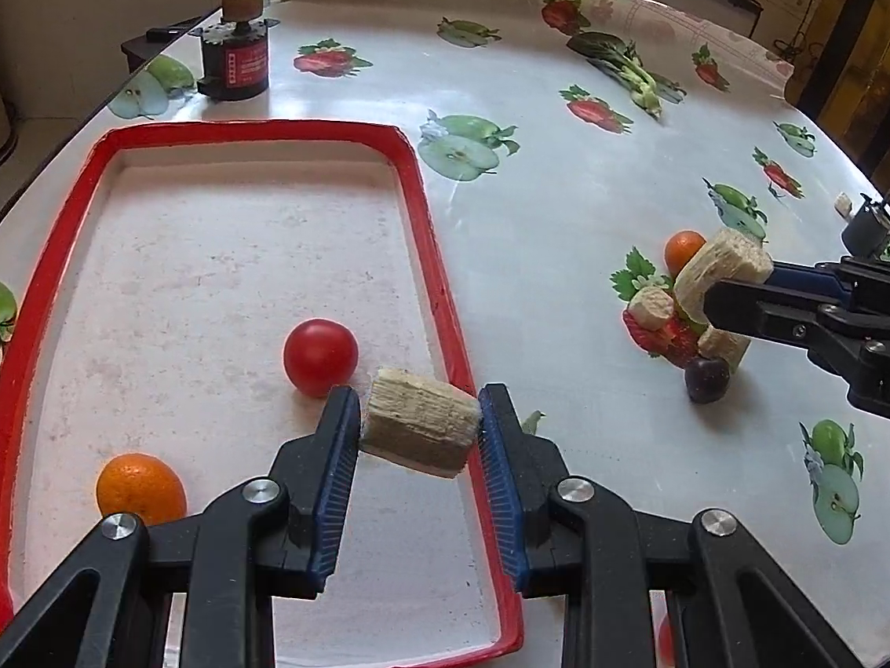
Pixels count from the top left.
**A shout from the camera bounces off each object. Which of the red tomato at (320, 352) or the cork sends its echo back slower?**
the cork

**If fog creeps into the image from the top edge, which of the beige chunk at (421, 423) or the cork is swallowed first?**
the cork

**If the cork were moved halfway toward the beige chunk, would it then be right of the beige chunk in the camera's view?**
no

**Which is nearer to bumping into the top border of the picture: the beige chunk or the cork?**
the cork

**If the photo were rotated 180 degrees, would the beige chunk be to the right or left of the cork?**
left

